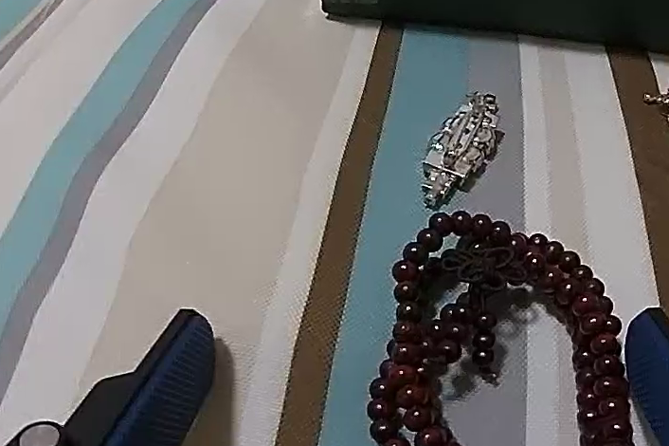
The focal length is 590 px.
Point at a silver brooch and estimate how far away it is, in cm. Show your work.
Pixel: (466, 139)
Endpoints: (437, 130), (481, 169)
Span in the image = sqrt((481 - 437)**2 + (169 - 130)**2) = 59 px
Real span ~ 1.7 cm
Depth = focal length * real span / span in the image = 590 * 1.7 / 59 = 17.0 cm
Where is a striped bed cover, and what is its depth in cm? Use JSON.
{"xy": [92, 110], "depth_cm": 16.7}
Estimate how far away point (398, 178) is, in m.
0.15
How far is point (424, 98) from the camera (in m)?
0.18
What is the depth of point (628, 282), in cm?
13.5
